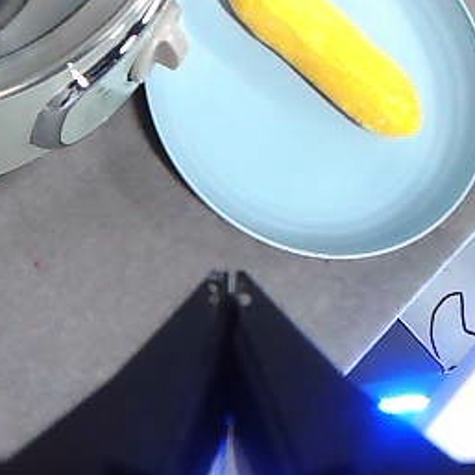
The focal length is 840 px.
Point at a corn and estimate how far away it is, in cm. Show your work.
Pixel: (278, 0)
Opposite edges: (299, 71), (350, 20)
Size in the image = √((350 - 299)² + (71 - 20)²) = 72 px
Actual size ≈ 3.8 cm
Depth = focal length · actual size / size in the image = 840 · 3.8 / 72 = 44.3 cm
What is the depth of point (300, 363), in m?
0.098
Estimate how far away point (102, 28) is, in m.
0.309
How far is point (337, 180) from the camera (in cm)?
45.3
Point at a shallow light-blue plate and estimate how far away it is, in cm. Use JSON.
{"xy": [278, 161], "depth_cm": 44.9}
